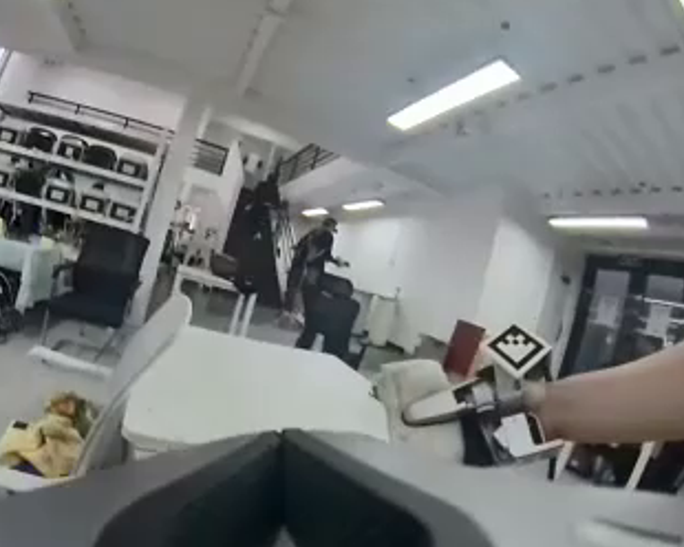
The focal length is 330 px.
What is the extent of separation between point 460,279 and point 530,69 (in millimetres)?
2725

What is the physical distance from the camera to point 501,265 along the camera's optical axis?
4.230 m

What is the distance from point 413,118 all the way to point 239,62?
1.830 m

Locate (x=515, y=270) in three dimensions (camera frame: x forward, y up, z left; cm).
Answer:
(437.0, 4.3, -232.5)

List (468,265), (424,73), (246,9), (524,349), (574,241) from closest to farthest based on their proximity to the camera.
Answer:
1. (524,349)
2. (246,9)
3. (424,73)
4. (468,265)
5. (574,241)

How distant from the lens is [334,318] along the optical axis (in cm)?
261.8

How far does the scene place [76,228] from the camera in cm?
309.2

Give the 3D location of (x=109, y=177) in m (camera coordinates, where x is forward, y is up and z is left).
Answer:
(2.538, 0.921, 2.132)

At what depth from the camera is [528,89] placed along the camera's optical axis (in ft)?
7.969

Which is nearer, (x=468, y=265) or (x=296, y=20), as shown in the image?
(x=296, y=20)

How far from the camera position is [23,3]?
1722 millimetres

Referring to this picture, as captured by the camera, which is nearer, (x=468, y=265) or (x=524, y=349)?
(x=524, y=349)

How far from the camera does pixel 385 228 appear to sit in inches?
231.42

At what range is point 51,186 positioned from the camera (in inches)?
93.01

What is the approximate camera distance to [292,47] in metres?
2.541

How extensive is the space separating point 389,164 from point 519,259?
7.096ft

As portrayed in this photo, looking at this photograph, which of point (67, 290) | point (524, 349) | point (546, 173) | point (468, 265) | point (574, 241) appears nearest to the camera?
point (524, 349)

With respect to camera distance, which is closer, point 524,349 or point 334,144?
point 524,349

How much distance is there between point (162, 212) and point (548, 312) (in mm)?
5499

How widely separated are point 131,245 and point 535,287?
16.478 feet

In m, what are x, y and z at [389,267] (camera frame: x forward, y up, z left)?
(5.579, 0.092, -0.790)

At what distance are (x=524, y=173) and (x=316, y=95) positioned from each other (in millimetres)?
2617

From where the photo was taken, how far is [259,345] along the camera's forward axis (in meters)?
1.117
